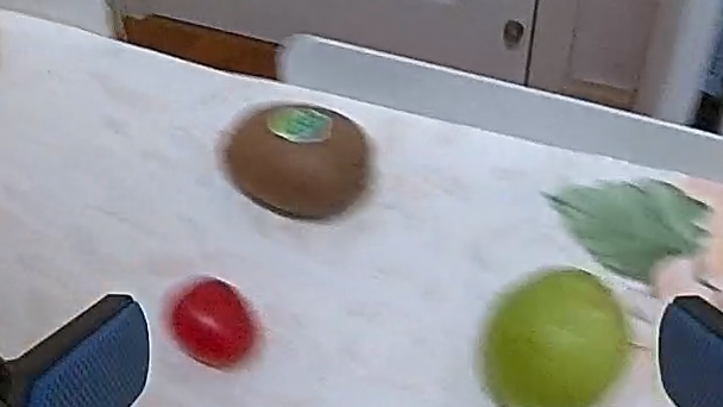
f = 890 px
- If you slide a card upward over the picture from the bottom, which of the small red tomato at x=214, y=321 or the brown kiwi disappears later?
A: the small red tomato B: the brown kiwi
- B: the brown kiwi
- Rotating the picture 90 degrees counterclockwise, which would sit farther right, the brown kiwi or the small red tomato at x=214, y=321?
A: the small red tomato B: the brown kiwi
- A: the small red tomato
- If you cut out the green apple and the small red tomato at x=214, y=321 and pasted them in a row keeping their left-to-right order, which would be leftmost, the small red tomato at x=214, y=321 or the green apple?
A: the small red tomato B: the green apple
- A: the small red tomato
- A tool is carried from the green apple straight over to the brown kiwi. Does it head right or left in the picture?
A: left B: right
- A: left
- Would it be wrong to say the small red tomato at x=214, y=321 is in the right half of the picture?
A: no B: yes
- B: yes
